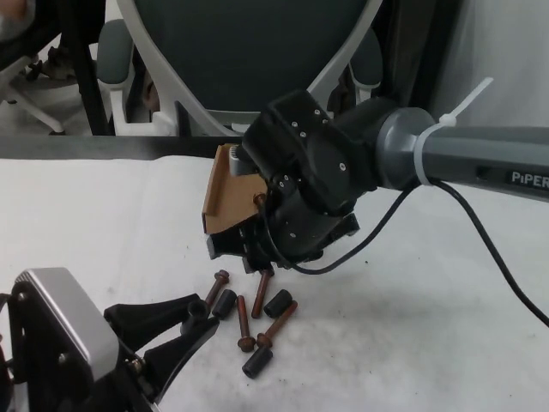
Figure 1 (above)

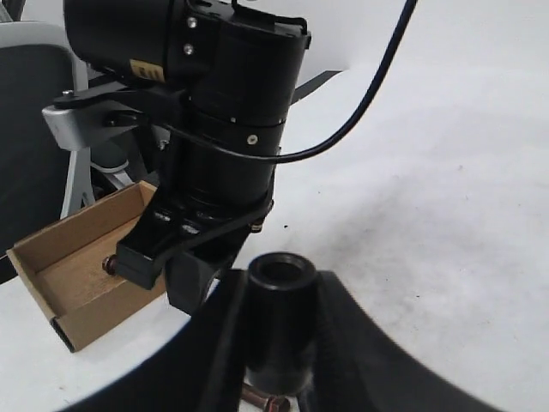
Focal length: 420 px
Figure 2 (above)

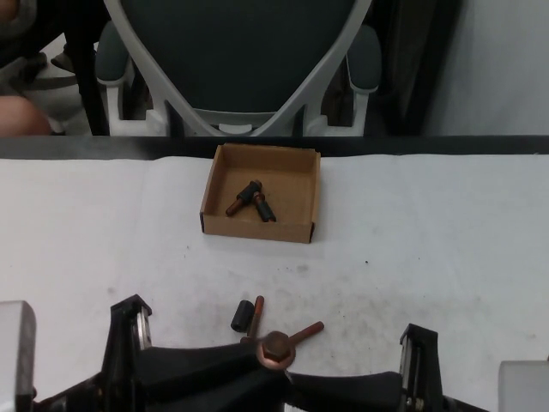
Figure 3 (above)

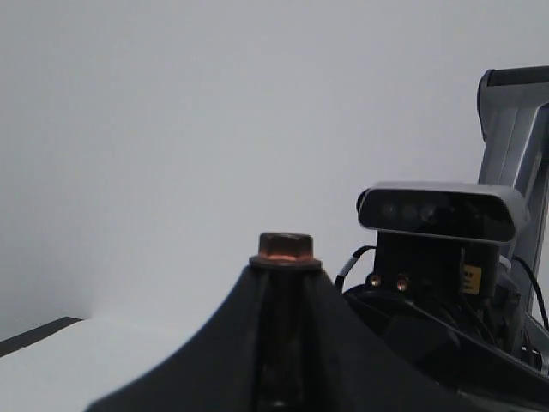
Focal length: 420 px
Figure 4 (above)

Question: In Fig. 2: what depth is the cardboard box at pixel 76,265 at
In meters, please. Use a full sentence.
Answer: The cardboard box at pixel 76,265 is at a depth of 0.458m.

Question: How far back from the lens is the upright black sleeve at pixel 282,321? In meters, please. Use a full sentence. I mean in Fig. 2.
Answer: Along the camera's viewing axis, the upright black sleeve at pixel 282,321 is 0.103m out.

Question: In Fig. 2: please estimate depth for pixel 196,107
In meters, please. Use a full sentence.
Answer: From the lens, pixel 196,107 is about 0.219m away.

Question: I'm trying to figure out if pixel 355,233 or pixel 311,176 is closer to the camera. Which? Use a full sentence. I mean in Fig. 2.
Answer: Of pixel 355,233 and pixel 311,176, the camera is closer to pixel 355,233.

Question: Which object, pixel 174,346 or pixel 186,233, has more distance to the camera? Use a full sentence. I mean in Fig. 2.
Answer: When pixel 174,346 and pixel 186,233 are compared by camera distance, the farther is pixel 186,233.

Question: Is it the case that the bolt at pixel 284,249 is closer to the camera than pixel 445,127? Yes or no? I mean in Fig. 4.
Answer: Yes.

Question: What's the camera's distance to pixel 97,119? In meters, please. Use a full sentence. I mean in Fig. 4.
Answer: Pixel 97,119 is at a depth of 0.793m.

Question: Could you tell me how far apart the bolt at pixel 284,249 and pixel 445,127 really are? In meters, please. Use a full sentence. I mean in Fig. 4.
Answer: As the crow flies, the bolt at pixel 284,249 to pixel 445,127 is 0.600m.

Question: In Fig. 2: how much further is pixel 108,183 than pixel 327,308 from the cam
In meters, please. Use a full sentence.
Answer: The range offset of pixel 108,183 beyond pixel 327,308 is 0.935m.

